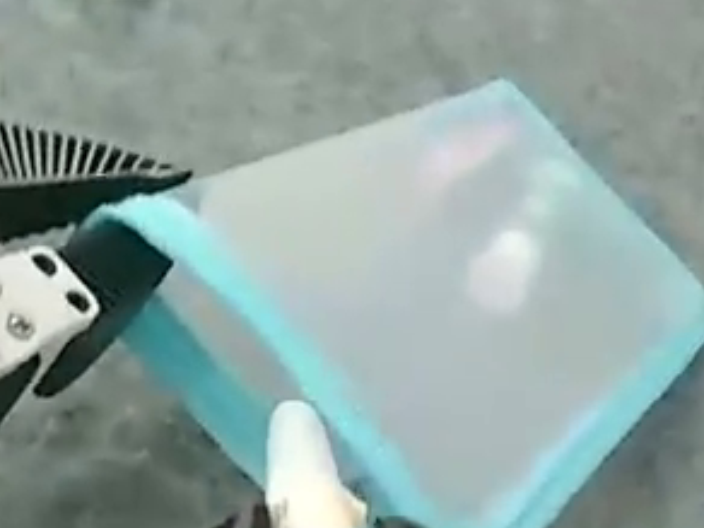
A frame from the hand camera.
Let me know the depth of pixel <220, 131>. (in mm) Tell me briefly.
Pixel <220, 131> appears at a camera distance of 412 mm.

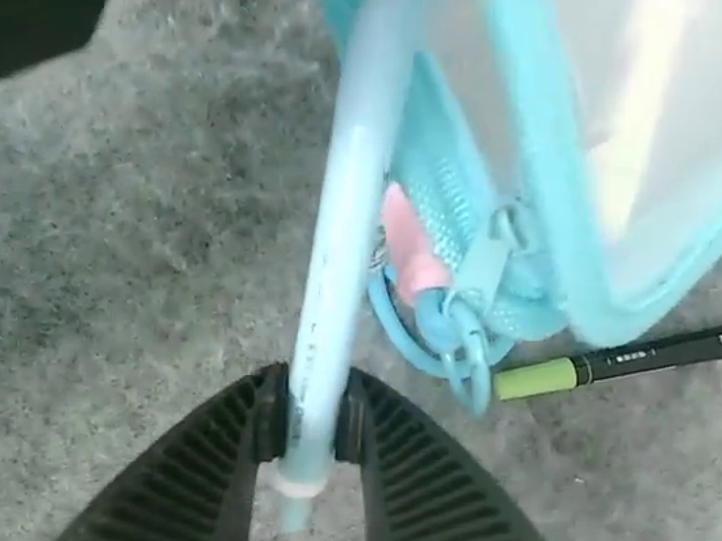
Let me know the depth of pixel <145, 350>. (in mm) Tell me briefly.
Pixel <145, 350> appears at a camera distance of 192 mm.

